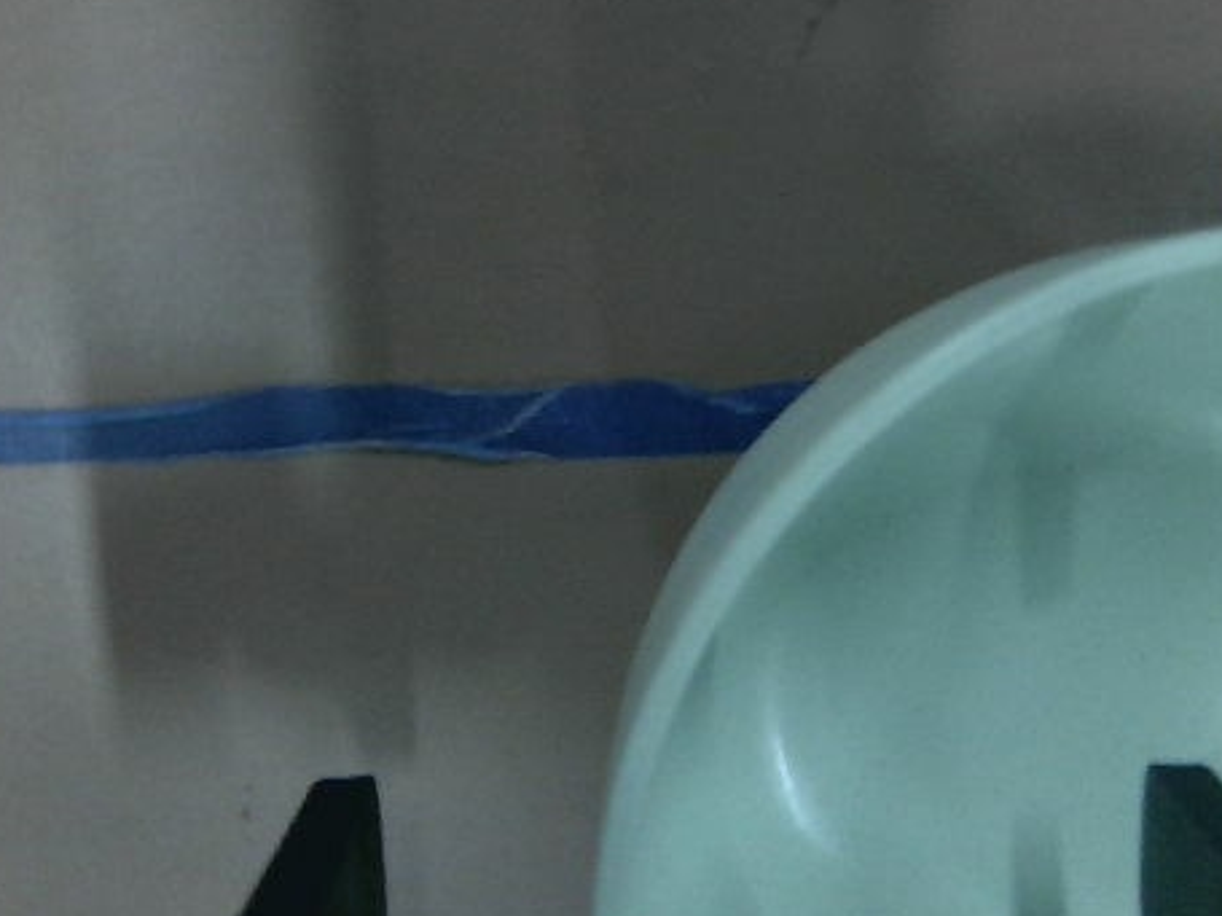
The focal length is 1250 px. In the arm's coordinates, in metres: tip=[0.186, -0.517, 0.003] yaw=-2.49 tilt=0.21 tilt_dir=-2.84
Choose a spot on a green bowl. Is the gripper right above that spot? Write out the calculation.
Green bowl: at (1142, 506)
Where the gripper would land: (753, 798)
Gap right in the picture ≈ 0.057 m
Gap up in the picture ≈ 0.033 m
Picture right, in the arm's axes = (cos(yaw), sin(yaw)) = (cos(-2.49), sin(-2.49)) = (-0.795, -0.606)
Picture up, in the arm's axes = (-sin(yaw), cos(yaw)) = (0.606, -0.795)
Move = gap right · picture right + gap up · picture up = 0.057 · (-0.795, -0.606) + 0.033 · (0.606, -0.795) = (-0.025, -0.061) m
Target = tip + move = (0.186, -0.517) + (-0.025, -0.061) = (0.161, -0.578) m
Distance to move = √((-0.025)² + (-0.061)²) = 0.066 m
Lined up (within 0.02 m)? 0.066 ≥ 0.02, so no
